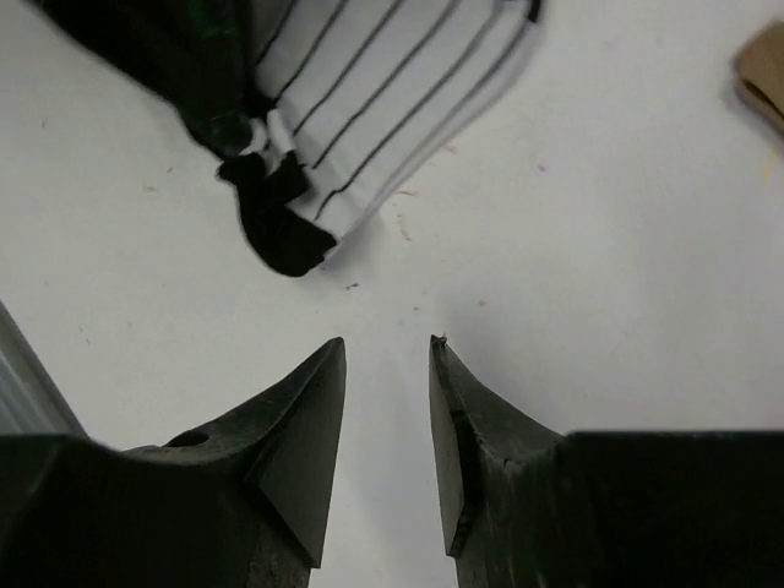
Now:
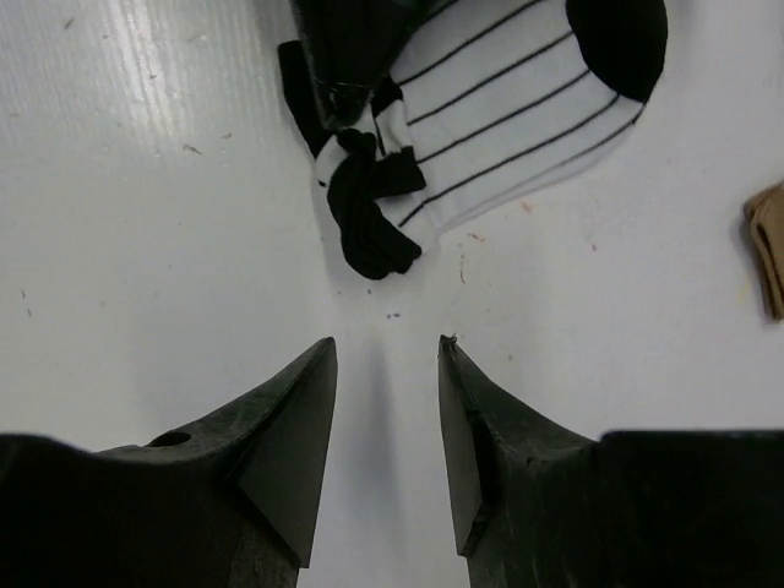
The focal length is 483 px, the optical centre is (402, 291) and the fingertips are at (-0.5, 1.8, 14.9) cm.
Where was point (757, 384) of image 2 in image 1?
out of view
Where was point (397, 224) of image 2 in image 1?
[313, 219]
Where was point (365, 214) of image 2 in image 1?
[265, 229]
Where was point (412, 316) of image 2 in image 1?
[368, 283]
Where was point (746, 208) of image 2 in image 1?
[736, 64]
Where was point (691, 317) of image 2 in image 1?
[696, 212]
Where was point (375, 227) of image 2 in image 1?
[280, 235]
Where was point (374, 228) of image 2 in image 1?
[279, 237]
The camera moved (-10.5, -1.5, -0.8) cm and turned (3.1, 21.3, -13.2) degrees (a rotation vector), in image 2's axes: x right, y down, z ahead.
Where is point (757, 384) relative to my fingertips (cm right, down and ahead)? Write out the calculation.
In image 1: out of view, so can't triangulate
Depth ≈ 26.8 cm
Right of the camera ≈ 20.0 cm
Down from the camera ≈ 5.2 cm
From the fingertips = (right, down, depth) - fingertips = (20.0, 5.2, 26.8) - (-0.5, 1.8, 14.9) = (20.5, 3.4, 11.9) cm
If I closed now, would that point be between the fingertips? no
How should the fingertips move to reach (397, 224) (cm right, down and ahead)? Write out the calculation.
In image 1: (313, 219)
Lens distortion: small
Corrected for the turn = (313, 219) rotated by (-3.1, -21.3, 13.2) degrees = (127, 193)
Parallax in x = 127 - 397 = -270 px
Pixels from centre = 127 - 402 = -275 px
Depth = (focal length · move right - pixels from centre · move ahead) / parallax = (483 · (-10.5) - (-275) · (-0.8)) / (-270) = (-5071.5 - 220) / (-270) = -5291.5 / (-270) = 19.6 cm
Right of the camera = (x - centre x) · depth / focal length = (397 - 402) · 19.6 / 483 = -0.2 cm
Down from the camera = (y - centre y) · depth / focal length = (224 - 291) · 19.6 / 483 = -2.7 cm
From the fingertips = (right, down, depth) - fingertips = (-0.2, -2.7, 19.6) - (-0.5, 1.8, 14.9) = (0.3, -4.5, 4.7) cm
If I closed now, would that point be between the fingertips? no
